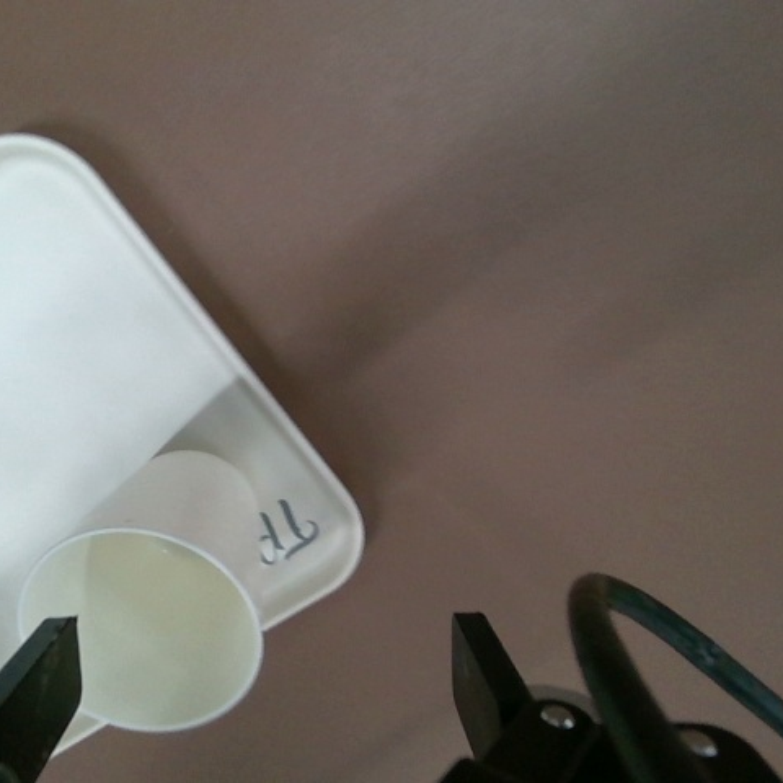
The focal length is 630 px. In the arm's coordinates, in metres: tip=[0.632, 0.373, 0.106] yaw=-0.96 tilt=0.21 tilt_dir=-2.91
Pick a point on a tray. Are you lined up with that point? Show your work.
Tray: pixel (7, 351)
Where the gripper would land: (297, 465)
Offset right in the picture ≈ -0.117 m
Offset up in the picture ≈ 0.046 m
Picture right, in the arm's axes = (cos(yaw), sin(yaw)) = (cos(-0.96), sin(-0.96)) = (0.574, -0.819)
Picture up, in the arm's axes = (-sin(yaw), cos(yaw)) = (0.819, 0.574)
Move = offset right * picture right + offset up * picture up = -0.117 * (0.574, -0.819) + 0.046 * (0.819, 0.574) = (-0.029, 0.122) m
New position = tip + move = (0.632, 0.373) + (-0.029, 0.122) = (0.603, 0.495) m
Length of the move = sqrt((-0.029)^2 + 0.122^2) = 0.125 m
Lined up (within 0.02 m)? 0.125 >= 0.02, so no
